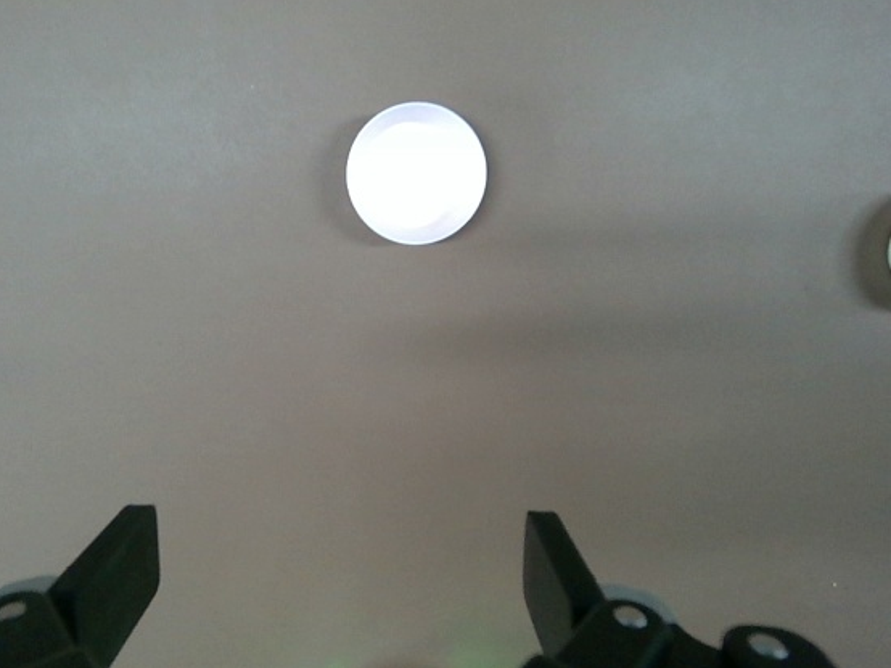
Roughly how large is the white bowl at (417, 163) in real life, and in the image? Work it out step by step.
Actual size ≈ 12.2 cm
Opposite edges: (366, 223), (466, 123)
Apparent size = √((466 − 366)² + (223 − 123)²) = 141 px
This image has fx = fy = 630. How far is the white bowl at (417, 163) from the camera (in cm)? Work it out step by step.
Depth = focal length × actual size / apparent size = 630 × 12.2 / 141 = 54.5 cm
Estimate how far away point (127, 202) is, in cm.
57.1
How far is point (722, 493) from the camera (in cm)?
63.8
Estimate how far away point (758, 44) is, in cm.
54.9
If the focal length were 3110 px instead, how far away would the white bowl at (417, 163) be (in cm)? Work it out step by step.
Depth = focal length × actual size / apparent size = 3110 × 12.2 / 141 = 269.1 cm
